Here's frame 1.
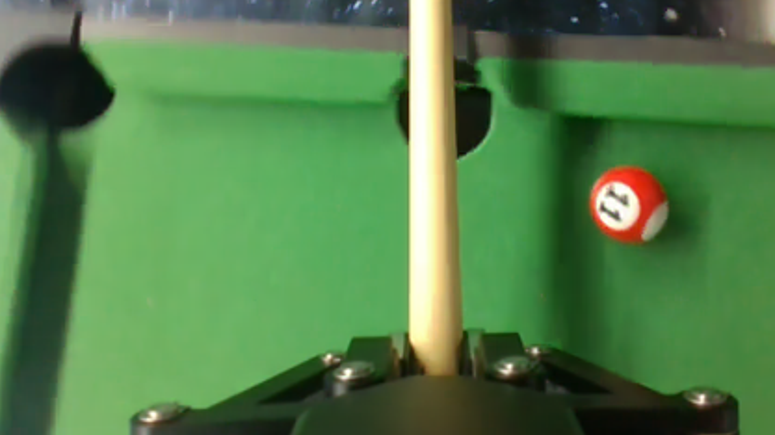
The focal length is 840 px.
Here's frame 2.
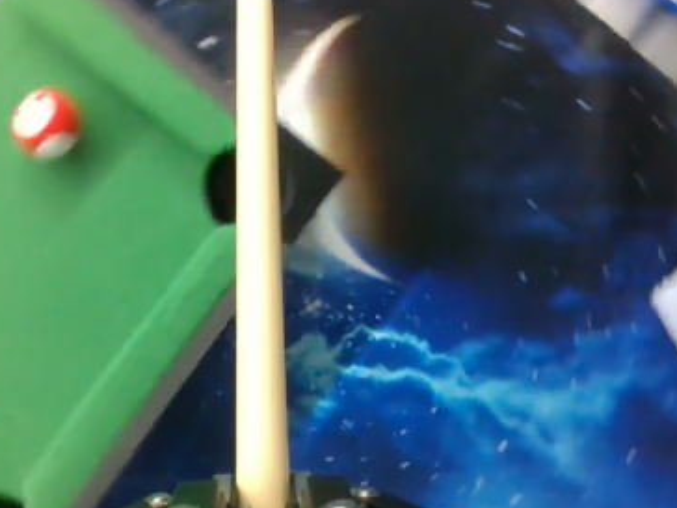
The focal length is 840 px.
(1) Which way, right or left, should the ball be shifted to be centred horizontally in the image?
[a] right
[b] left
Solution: [a]
